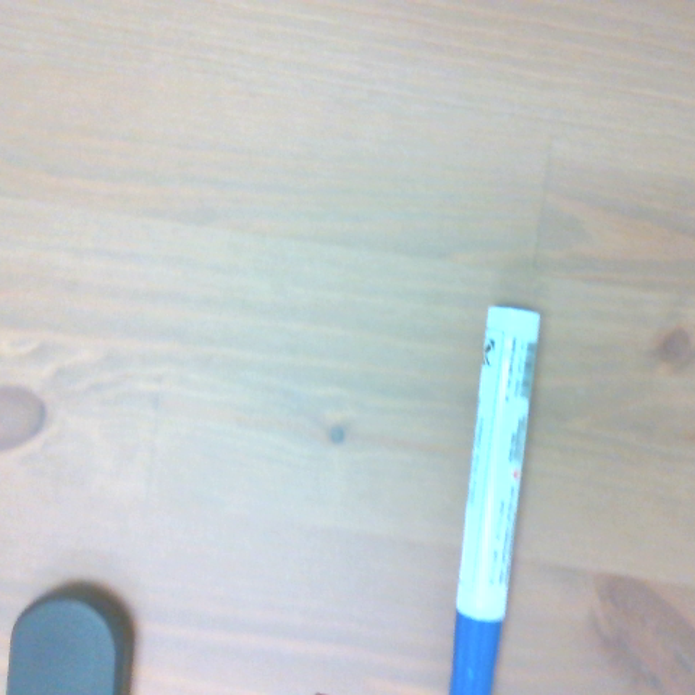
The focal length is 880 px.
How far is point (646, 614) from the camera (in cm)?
28.7
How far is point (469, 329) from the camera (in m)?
0.287
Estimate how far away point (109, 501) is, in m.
0.294
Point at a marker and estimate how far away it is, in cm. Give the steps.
Pixel: (495, 500)
Opposite edges: (467, 499), (517, 504)
Apparent span = sqrt((517 - 467)**2 + (504 - 499)**2) = 50 px
True span ~ 1.6 cm
Distance = focal length * true span / apparent span = 880 * 1.6 / 50 = 28.2 cm
